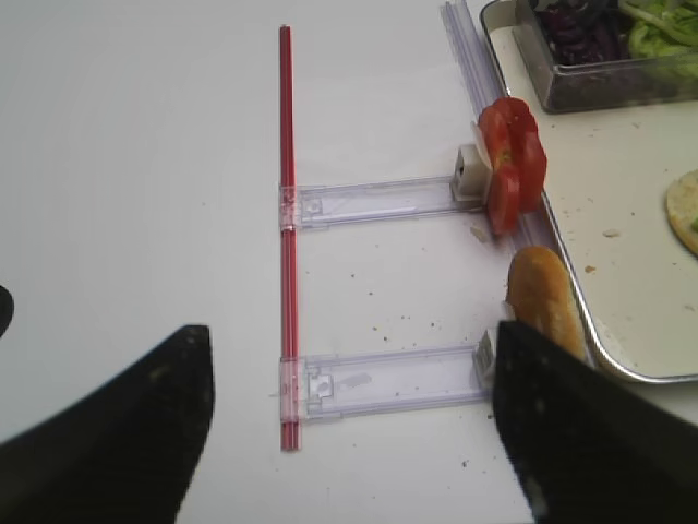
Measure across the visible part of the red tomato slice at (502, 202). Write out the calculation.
Physical span: about 4.4 cm
Edge pixels: (502, 166), (502, 234)
Apparent span = 234 - 166 = 68 px
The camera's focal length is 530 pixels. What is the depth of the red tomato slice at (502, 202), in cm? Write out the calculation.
Depth = focal length * physical span / apparent span = 530 * 4.4 / 68 = 34.3 cm
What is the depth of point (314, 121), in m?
0.458
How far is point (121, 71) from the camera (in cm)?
50.7
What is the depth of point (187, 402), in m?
0.103
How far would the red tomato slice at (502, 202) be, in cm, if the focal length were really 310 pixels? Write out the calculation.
Depth = focal length * physical span / apparent span = 310 * 4.4 / 68 = 20.1 cm
